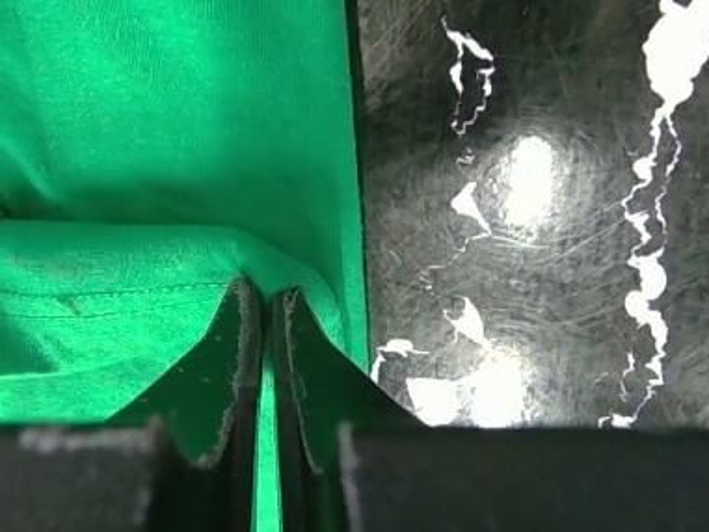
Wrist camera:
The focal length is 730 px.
### Order the spot at pixel (335, 391) and the spot at pixel (518, 298) by distance to the camera: which is closest?
(A) the spot at pixel (518, 298)
(B) the spot at pixel (335, 391)
B

### At what distance from the camera does the spot at pixel (471, 328) appear?
(A) 44 centimetres
(B) 18 centimetres
(C) 28 centimetres
(D) 69 centimetres
B

### How far away from the viewer does the spot at pixel (523, 142) sit?
(A) 10 centimetres
(B) 15 centimetres
B

### Camera-to-spot at pixel (56, 250) range?
(A) 30 centimetres
(B) 16 centimetres
(C) 9 centimetres
B

### If you measured straight from the spot at pixel (56, 250) to the spot at pixel (696, 335) with a ruler, what would you get?
(A) 14 centimetres
(B) 7 centimetres
A

### I need to know if the spot at pixel (263, 283) is closer than 6.8 centimetres to the camera.
(A) Yes
(B) No
B

### Is the spot at pixel (696, 335) nearer than 9 centimetres to the camera or not?
(A) No
(B) Yes
A

